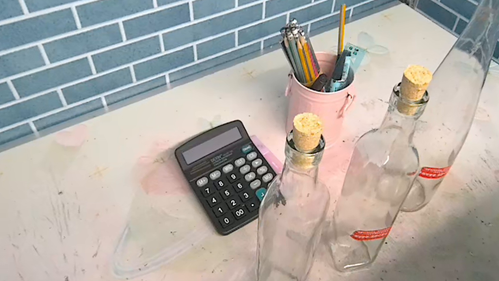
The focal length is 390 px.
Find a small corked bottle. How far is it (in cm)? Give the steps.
Position in the image: (294, 201)
Edges: (261, 204), (323, 222)
Size in the image = sqrt((323 - 261)^2 + (222 - 204)^2) = 65 px
True size: about 5.7 cm
Depth = focal length * true size / size in the image = 390 * 5.7 / 65 = 34.2 cm
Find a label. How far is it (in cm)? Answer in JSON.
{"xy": [360, 235], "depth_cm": 43.6}
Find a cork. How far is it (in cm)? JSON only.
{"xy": [418, 76], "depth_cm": 31.7}
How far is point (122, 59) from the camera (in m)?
0.668
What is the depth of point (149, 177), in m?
0.592
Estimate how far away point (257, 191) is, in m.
0.559
